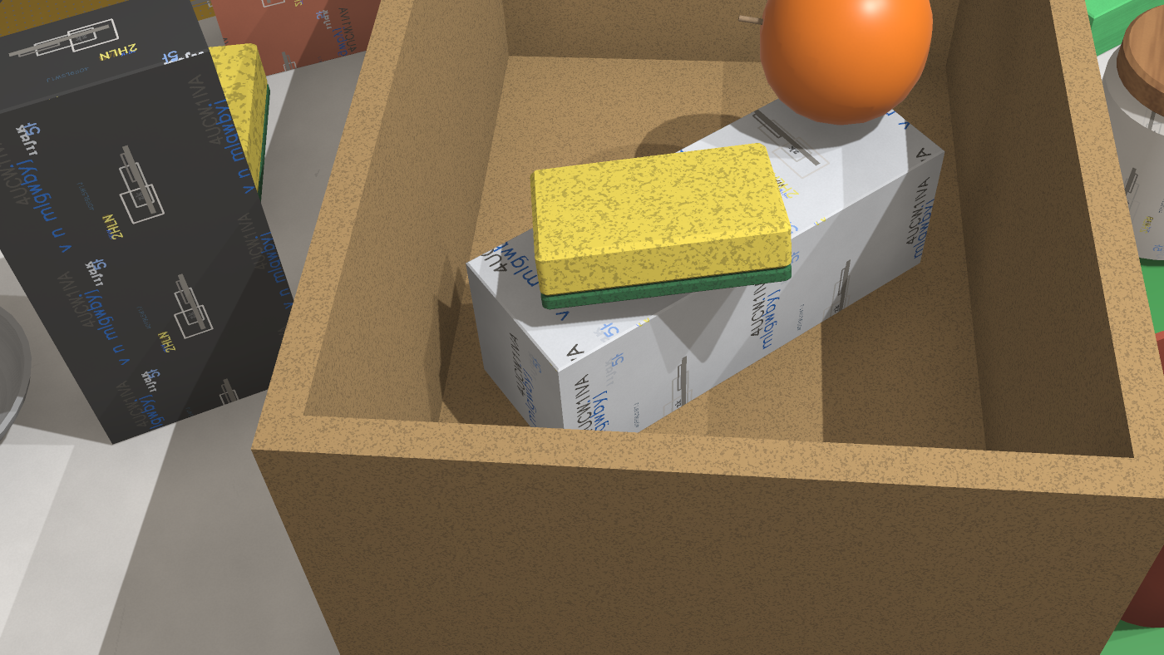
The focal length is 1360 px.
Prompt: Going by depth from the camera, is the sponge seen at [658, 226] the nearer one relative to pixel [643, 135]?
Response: yes

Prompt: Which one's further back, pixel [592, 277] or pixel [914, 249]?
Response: pixel [914, 249]

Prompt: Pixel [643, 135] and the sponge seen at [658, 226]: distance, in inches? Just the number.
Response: 7.9

